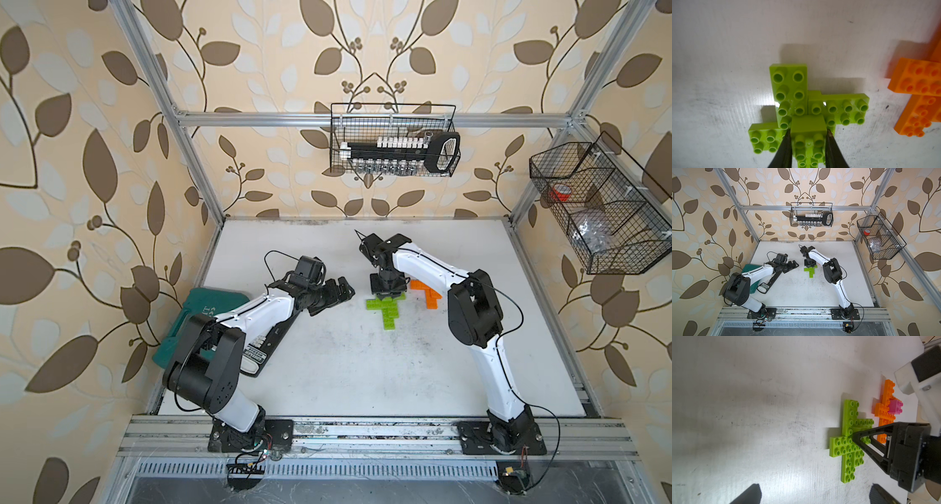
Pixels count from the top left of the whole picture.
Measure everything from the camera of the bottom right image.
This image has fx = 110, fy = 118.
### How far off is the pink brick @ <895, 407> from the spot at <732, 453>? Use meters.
That's roughly 0.345 m.

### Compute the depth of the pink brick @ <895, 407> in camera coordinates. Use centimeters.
The camera is 27.0 cm from the pink brick @ <895, 407>.

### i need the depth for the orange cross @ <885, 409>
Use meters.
0.272 m, roughly.

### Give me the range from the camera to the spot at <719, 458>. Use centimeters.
About 12.4 cm.

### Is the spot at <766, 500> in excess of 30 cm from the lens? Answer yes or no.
No

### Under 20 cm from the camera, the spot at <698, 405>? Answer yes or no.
Yes

